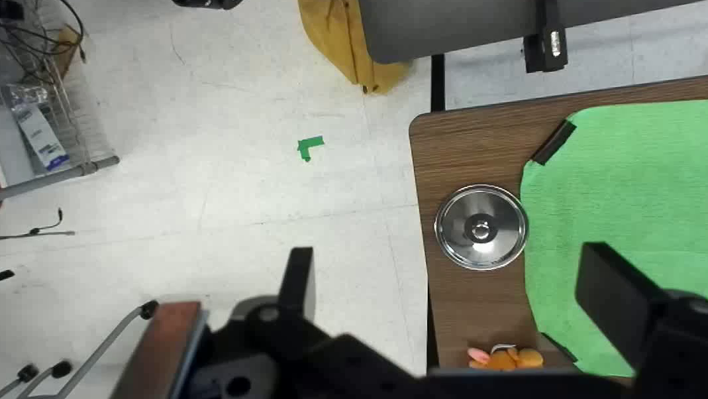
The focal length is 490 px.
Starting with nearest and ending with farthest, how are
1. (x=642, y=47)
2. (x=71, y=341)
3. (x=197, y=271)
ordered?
(x=642, y=47) < (x=197, y=271) < (x=71, y=341)

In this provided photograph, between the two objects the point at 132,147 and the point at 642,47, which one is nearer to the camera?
the point at 642,47

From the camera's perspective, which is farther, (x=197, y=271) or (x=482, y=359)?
(x=197, y=271)

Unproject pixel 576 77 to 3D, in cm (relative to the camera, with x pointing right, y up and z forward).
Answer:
(50.0, 27.5, 108.5)

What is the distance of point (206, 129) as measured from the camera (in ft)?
4.572

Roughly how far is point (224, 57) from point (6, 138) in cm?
64.3

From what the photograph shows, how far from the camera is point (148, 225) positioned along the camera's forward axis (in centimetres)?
154.2

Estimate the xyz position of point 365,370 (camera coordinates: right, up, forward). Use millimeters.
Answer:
(2, -31, 87)

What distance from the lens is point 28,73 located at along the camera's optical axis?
145.9 cm

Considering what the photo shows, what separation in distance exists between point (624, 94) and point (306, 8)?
33.11 inches

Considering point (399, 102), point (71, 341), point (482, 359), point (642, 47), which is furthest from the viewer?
point (71, 341)

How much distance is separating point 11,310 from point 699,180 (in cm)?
213.4

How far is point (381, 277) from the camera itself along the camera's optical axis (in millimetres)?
1395

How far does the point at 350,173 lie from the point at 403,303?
41.2cm

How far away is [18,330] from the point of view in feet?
6.025

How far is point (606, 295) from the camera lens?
0.465 ft

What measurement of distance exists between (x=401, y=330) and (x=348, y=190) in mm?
453

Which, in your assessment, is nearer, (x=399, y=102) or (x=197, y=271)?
(x=399, y=102)

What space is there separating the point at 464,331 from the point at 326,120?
32.76 inches

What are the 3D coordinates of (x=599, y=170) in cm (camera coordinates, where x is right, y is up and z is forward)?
(24.7, 3.0, 48.3)

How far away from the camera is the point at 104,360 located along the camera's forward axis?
5.691 feet

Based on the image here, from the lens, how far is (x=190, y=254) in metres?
1.534

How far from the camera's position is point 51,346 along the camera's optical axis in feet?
5.948
